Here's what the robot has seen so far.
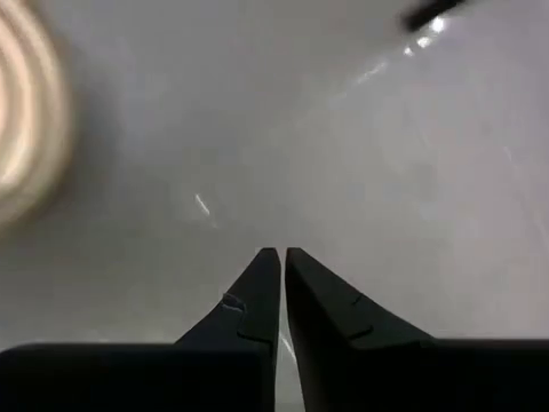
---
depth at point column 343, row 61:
171 millimetres
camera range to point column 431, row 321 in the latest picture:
187 millimetres
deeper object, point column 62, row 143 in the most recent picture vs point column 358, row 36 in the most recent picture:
point column 358, row 36 in the most recent picture
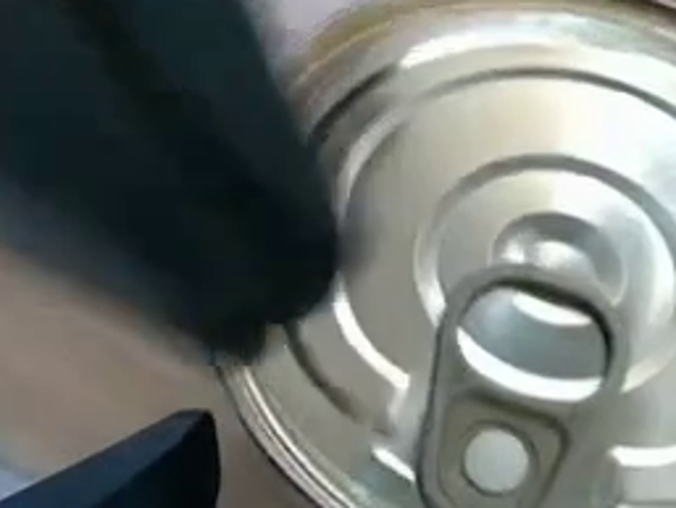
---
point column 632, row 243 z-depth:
93 millimetres
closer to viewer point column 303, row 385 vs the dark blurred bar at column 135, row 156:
the dark blurred bar at column 135, row 156
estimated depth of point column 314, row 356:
86 millimetres
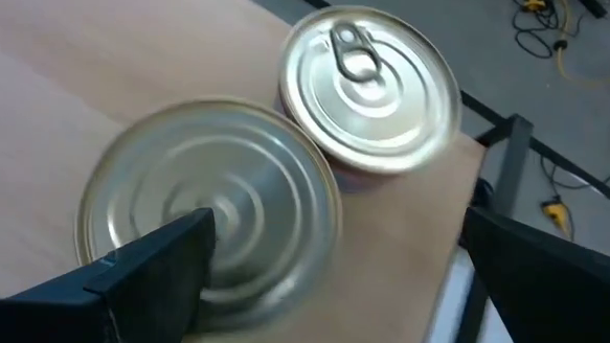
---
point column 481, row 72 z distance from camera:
1646 millimetres
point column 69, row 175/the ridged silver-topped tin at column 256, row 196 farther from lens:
point column 69, row 175
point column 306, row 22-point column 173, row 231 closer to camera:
point column 173, row 231
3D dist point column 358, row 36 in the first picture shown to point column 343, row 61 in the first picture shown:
15 millimetres
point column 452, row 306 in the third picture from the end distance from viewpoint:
191 millimetres
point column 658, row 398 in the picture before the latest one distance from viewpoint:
82 millimetres
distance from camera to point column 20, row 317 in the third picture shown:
43 millimetres
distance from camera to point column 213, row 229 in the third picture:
106 millimetres
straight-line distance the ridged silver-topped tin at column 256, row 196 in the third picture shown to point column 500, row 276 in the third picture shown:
80 millimetres
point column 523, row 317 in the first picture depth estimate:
208 millimetres
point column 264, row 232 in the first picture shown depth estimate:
156 millimetres
